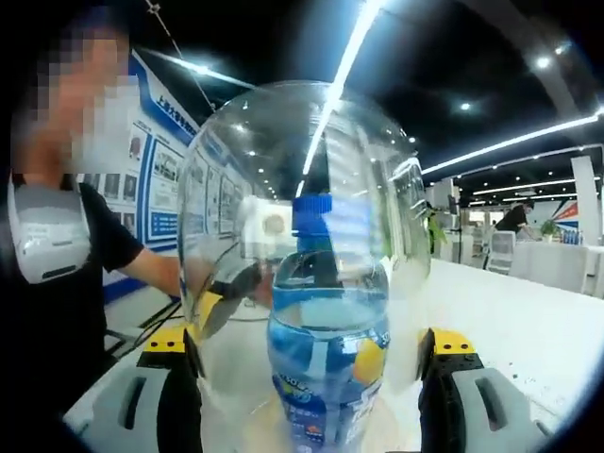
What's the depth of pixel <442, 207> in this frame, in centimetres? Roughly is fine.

Around 363 centimetres.

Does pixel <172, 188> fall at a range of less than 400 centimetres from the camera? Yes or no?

Yes

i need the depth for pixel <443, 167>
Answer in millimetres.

It's about 3803 millimetres away.

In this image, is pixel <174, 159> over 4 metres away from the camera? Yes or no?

No

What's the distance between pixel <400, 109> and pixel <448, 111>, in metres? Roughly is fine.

That's roughly 0.80 metres.

